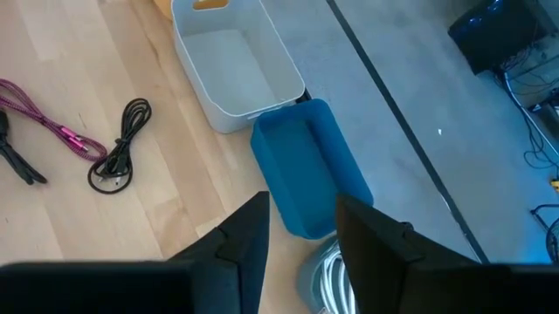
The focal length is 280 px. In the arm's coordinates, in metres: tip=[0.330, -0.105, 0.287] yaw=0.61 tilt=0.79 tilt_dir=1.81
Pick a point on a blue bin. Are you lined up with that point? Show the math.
Blue bin: at (305, 166)
Going straight down, the gripper lands at: (207, 246)
Gap right in the picture: about 0.147 m
Gap up in the picture: about 0.129 m
Picture right, in the arm's axes = (cos(yaw), sin(yaw)) = (cos(0.61), sin(0.61)) = (0.820, 0.573)
Picture up, in the arm's axes = (-sin(yaw), cos(yaw)) = (-0.573, 0.820)
Move = gap right * picture right + gap up * picture up = 0.147 * (0.820, 0.573) + 0.129 * (-0.573, 0.820) = (0.047, 0.190) m
Goal = tip + move = (0.330, -0.105) + (0.047, 0.190) = (0.377, 0.085) m
Length of the move = sqrt(0.047^2 + 0.190^2) = 0.196 m
Lined up (within 0.02 m)? 0.196 >= 0.02, so no
